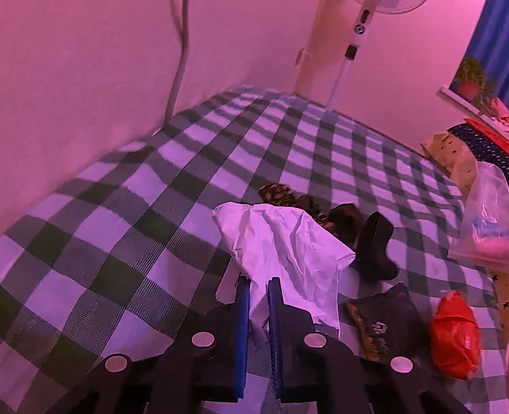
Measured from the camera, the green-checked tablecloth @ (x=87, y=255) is 149 mm away.
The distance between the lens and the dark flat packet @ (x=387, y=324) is 190 mm.
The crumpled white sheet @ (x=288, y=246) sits 141 mm from the camera.
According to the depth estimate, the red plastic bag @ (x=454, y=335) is 161 mm from the camera.
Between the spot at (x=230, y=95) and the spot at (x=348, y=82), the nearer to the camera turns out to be the spot at (x=230, y=95).
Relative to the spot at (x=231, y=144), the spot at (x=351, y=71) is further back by 980 mm.
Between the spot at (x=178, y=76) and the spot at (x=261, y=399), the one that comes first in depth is the spot at (x=261, y=399).
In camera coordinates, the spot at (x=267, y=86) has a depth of 822 mm.
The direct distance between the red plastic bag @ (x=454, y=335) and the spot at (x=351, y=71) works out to 1446 mm.
